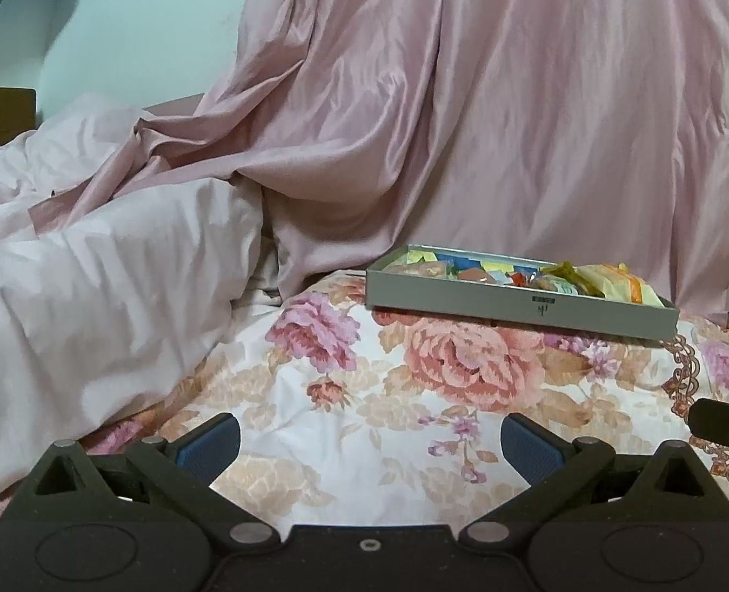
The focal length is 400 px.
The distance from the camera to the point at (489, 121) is 0.660 metres.
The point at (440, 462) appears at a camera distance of 0.287 metres.
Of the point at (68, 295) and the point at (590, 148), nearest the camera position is the point at (68, 295).
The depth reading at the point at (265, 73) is 0.527 metres.
